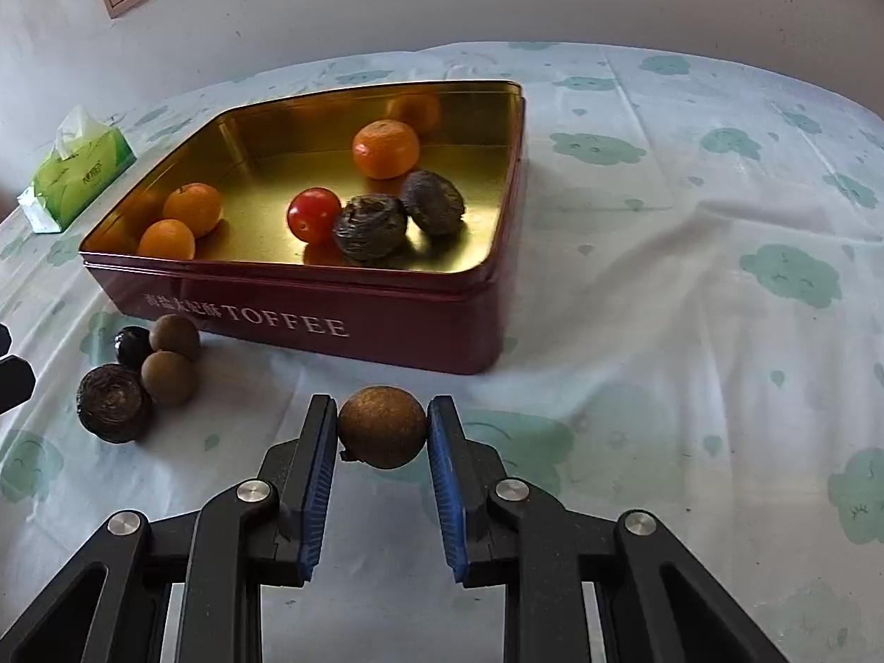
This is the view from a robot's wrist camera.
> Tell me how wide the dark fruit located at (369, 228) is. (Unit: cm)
3.8 cm wide.
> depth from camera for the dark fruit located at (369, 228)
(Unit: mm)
Looks like 205 mm.
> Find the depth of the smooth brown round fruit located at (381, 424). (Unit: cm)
It's roughly 10.9 cm from the lens.
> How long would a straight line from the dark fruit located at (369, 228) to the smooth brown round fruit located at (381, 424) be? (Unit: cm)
Around 11.7 cm.
